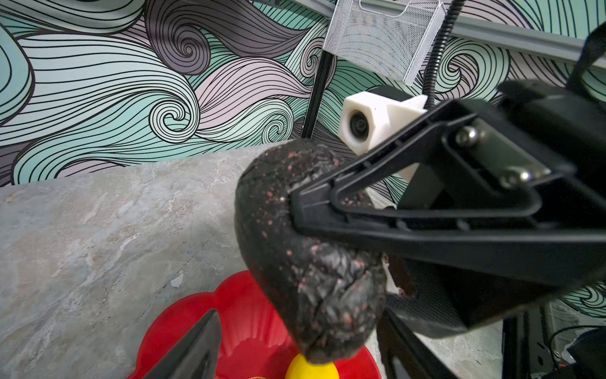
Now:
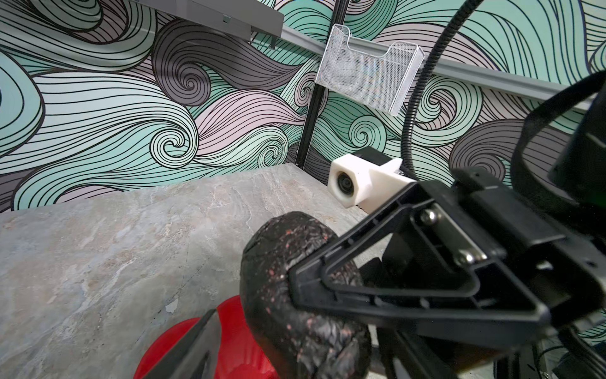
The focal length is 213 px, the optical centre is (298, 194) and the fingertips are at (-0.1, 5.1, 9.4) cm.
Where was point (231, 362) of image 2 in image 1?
[237, 335]
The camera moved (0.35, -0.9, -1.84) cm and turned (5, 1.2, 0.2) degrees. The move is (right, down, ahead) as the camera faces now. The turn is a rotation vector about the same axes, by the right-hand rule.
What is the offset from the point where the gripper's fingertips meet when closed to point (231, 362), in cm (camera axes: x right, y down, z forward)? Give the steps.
Match in image 1: (237, 335)
Lens distortion: small
Corrected for the turn = (237, 335) rotated by (-5, -1.2, -0.2) degrees = (229, 365)
Disparity in y = 365 - 362 = 3 px, too small to triangulate
Depth ≈ 26.7 cm
Right of the camera ≈ -8.5 cm
Down from the camera ≈ 19.7 cm
Offset = (right, down, depth) - fingertips = (-8.5, 19.7, 26.7) - (-0.1, 5.1, 9.4) = (-8.4, 14.6, 17.3) cm
Between the fingers? no
